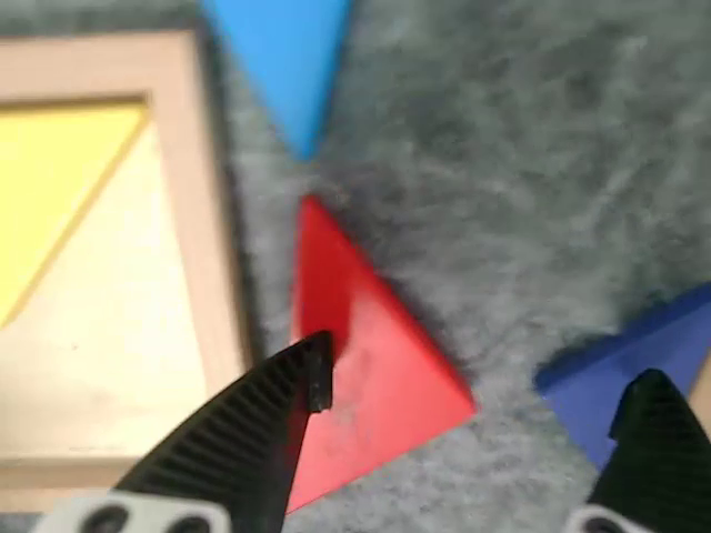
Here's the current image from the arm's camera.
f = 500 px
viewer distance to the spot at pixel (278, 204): 11.1 centimeters
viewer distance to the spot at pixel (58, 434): 14.1 centimeters
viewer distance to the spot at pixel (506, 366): 12.9 centimeters
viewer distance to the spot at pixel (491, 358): 12.8 centimeters
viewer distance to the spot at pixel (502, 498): 14.9 centimeters
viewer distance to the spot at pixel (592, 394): 12.3 centimeters
